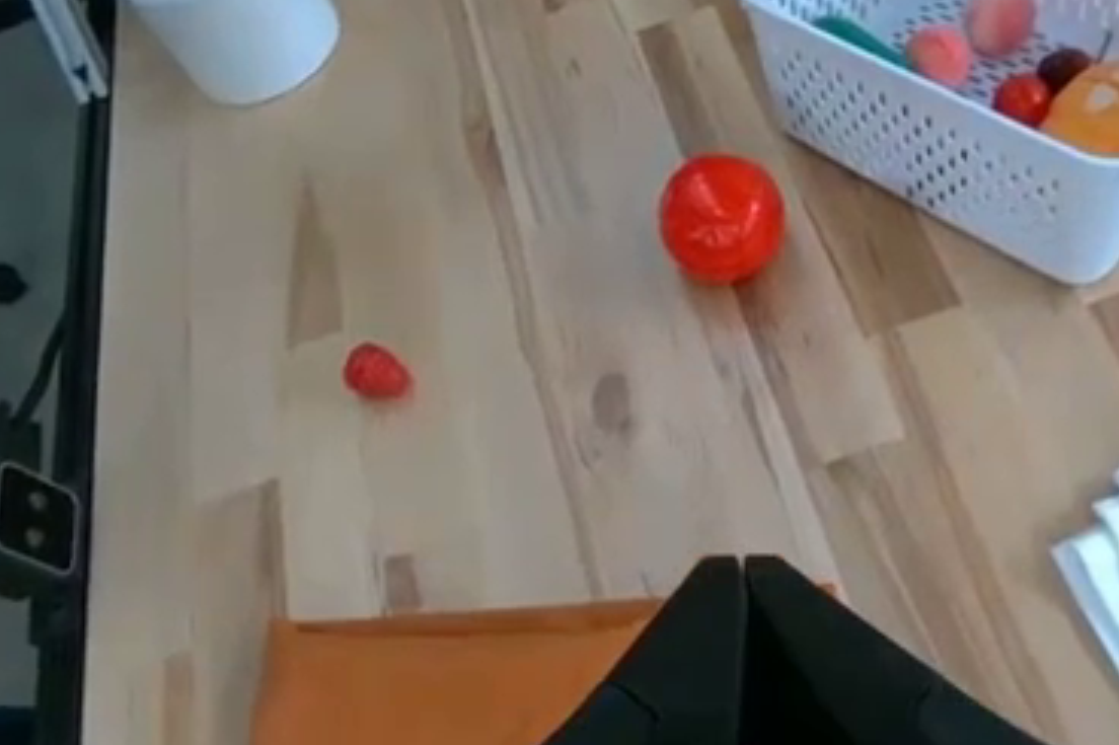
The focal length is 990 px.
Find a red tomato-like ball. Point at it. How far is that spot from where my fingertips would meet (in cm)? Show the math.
Where the fingertips would meet: at (754, 595), depth ≈ 10.9 cm
Red tomato-like ball: at (722, 211), depth ≈ 41.5 cm
Forward = object depth − fingertip depth = 41.5 − 10.9 = 30.6 cm
Right of the fingertips ≈ 1.6 cm
Down from the fingertips ≈ -10.9 cm
Straight-line distance = √(forward² + right² + down²) = √(30.6² + 1.6² + (-10.9)²) = 32.5 cm
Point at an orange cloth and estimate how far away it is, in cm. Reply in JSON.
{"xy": [412, 700], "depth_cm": 37.0}
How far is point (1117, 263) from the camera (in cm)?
40.9
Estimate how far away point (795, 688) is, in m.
0.08
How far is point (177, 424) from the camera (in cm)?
47.1
